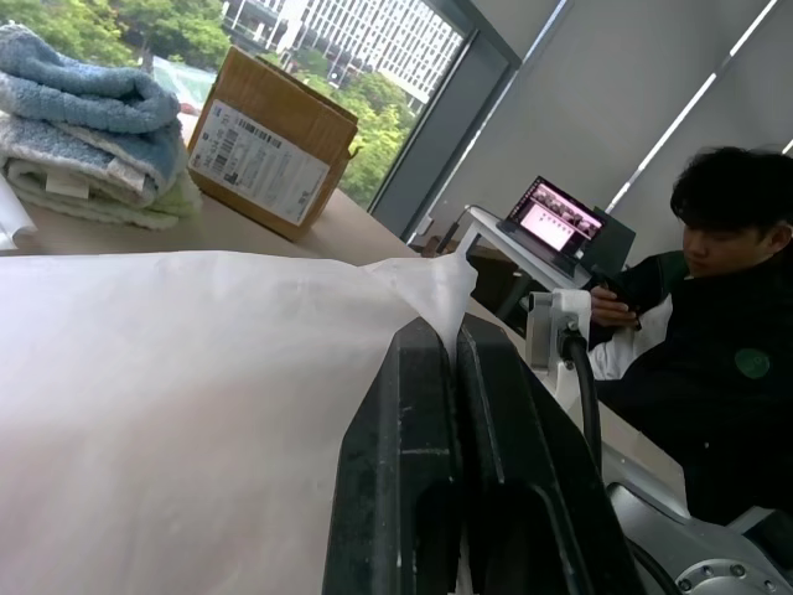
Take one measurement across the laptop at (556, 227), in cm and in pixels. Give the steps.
Actual size ≈ 17.8 cm
Opposite edges: (518, 202), (585, 247)
Size in the image = √((585 - 518)² + (247 - 202)²) = 81 px
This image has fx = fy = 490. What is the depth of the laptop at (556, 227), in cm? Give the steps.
Depth = focal length × actual size / size in the image = 490 × 17.8 / 81 = 107.7 cm
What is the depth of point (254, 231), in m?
0.498
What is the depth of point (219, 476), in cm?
8.4
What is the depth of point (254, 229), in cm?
50.1
